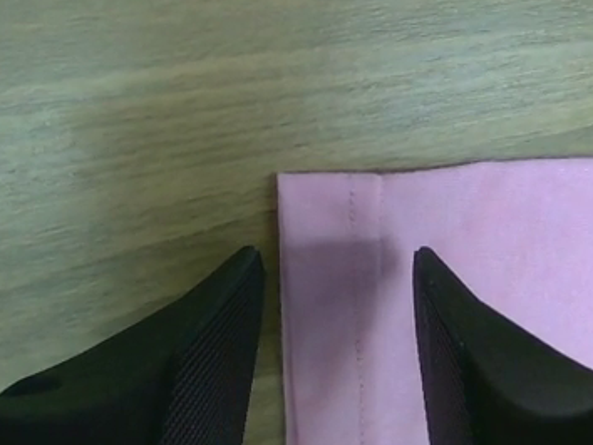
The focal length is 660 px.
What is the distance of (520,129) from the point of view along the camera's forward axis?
0.161m

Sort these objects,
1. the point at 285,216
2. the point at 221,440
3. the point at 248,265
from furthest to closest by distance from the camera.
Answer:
the point at 285,216 → the point at 248,265 → the point at 221,440

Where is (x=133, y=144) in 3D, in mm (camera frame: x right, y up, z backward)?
(-36, 17, -148)

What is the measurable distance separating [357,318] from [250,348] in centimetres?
4.3

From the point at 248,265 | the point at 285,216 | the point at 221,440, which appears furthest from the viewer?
the point at 285,216

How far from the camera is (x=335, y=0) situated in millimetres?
148

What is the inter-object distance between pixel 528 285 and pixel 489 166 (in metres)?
0.035

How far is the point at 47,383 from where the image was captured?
79 mm

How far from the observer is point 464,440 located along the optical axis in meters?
0.070

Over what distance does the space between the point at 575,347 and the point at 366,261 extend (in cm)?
6.7

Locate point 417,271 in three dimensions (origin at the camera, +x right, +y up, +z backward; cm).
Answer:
(2.5, -1.0, -13.5)

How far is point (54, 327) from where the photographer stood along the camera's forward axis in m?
0.154

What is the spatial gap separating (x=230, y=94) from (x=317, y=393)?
0.077 metres

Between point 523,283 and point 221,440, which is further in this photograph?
point 523,283

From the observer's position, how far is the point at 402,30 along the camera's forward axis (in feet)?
0.497

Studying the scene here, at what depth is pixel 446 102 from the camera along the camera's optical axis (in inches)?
6.18

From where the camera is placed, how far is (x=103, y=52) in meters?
0.143

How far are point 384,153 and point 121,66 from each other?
0.206 ft

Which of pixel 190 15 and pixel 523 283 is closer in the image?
pixel 190 15

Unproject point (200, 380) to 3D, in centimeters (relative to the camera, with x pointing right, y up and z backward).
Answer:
(-1.3, -2.2, -9.3)

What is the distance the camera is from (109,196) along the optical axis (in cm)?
15.0

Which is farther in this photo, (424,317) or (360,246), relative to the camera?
(360,246)

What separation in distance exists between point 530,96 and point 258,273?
0.082 metres
